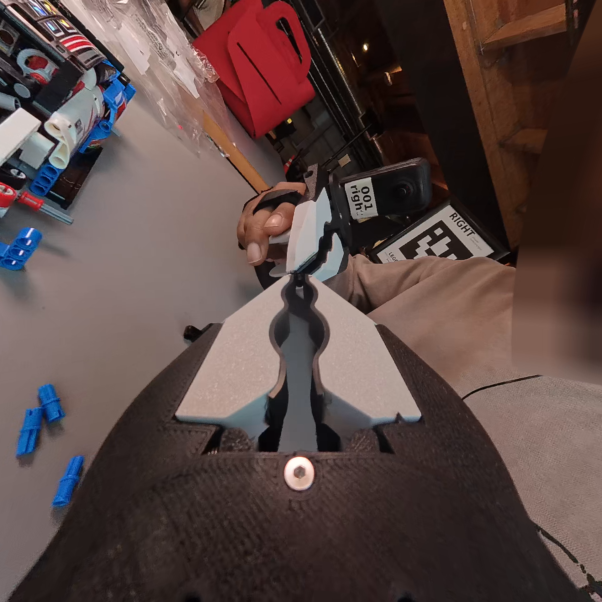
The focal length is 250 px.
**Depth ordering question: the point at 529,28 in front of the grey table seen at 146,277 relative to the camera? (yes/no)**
no

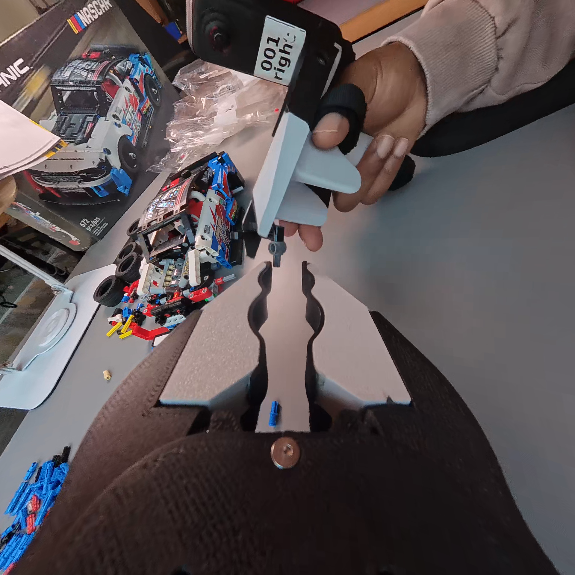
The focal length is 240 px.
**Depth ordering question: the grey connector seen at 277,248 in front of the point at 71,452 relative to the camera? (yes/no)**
yes

